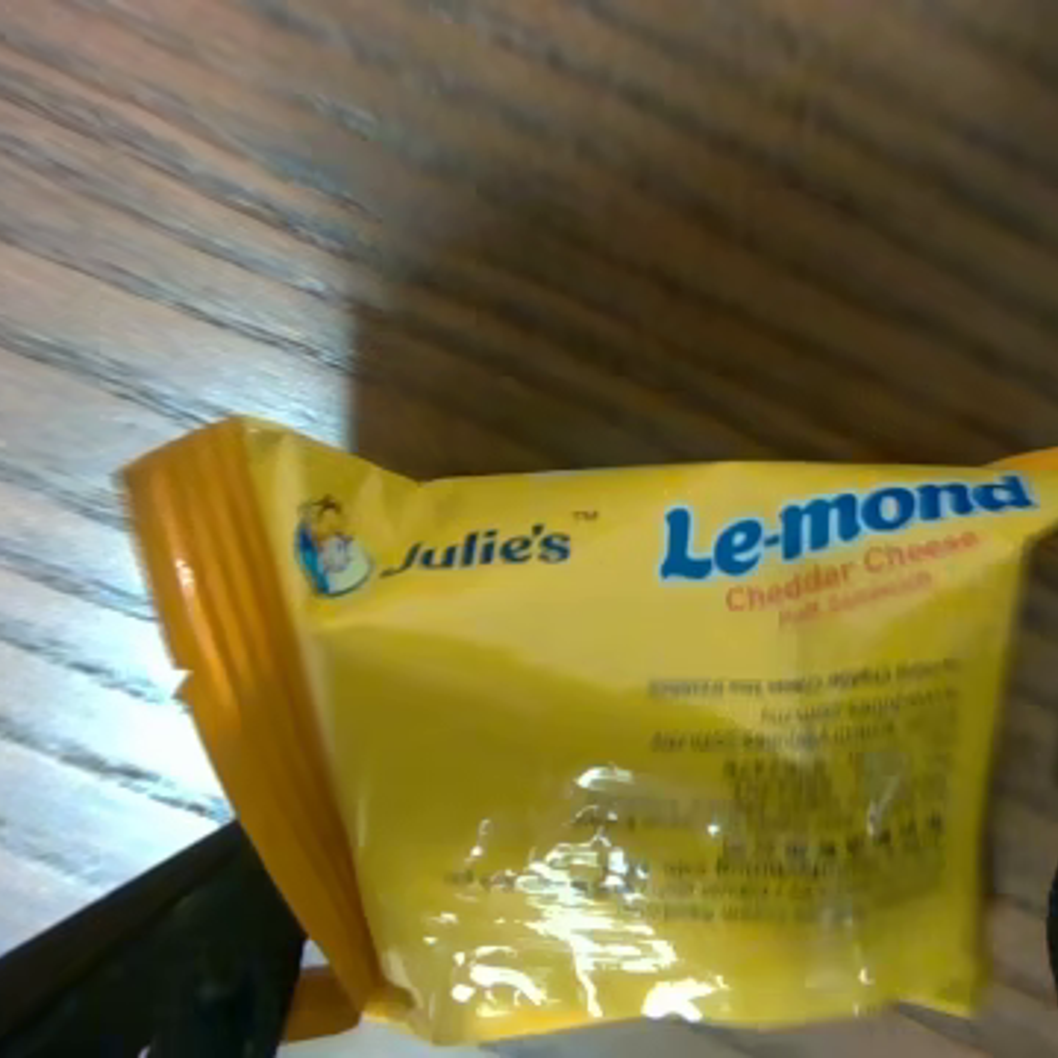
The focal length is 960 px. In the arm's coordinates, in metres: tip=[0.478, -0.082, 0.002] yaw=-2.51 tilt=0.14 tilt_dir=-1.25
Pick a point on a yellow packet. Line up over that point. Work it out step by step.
Yellow packet: pixel (595, 700)
Going straight down, the gripper lands at: (661, 867)
Offset right in the picture ≈ -0.006 m
Offset up in the picture ≈ 0.026 m
Picture right, in the arm's axes = (cos(yaw), sin(yaw)) = (cos(-2.51), sin(-2.51)) = (-0.807, -0.590)
Picture up, in the arm's axes = (-sin(yaw), cos(yaw)) = (0.590, -0.807)
Move = offset right × picture right + offset up × picture up = -0.006 × (-0.807, -0.590) + 0.026 × (0.590, -0.807) = (0.020, -0.017) m
Target = tip + move = (0.478, -0.082) + (0.020, -0.017) = (0.498, -0.099) m
Distance to move = √(0.020² + (-0.017)²) = 0.026 m
Lined up before moving (within 0.02 m)? 0.026 ≥ 0.02, so no
